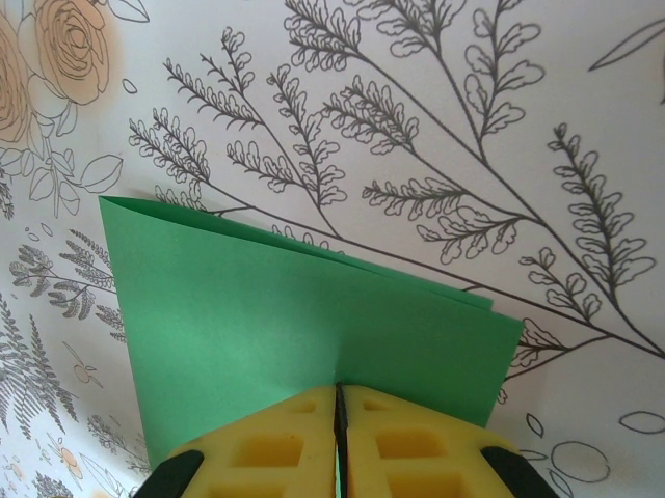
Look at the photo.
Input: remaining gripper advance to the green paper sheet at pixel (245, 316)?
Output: About 10 millimetres.
